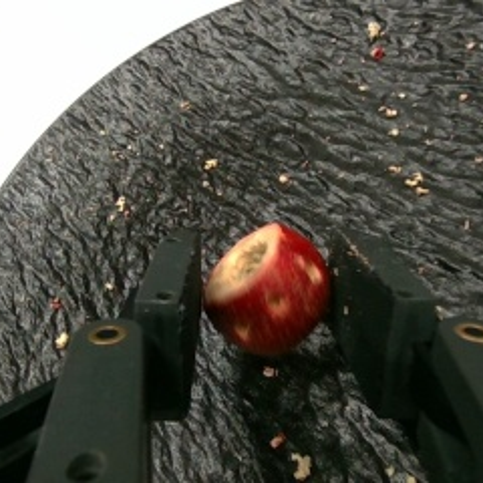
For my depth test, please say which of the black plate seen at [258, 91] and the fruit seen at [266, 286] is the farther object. the black plate
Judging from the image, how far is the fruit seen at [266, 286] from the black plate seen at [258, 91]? 95 mm
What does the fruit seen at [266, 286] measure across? 26 mm
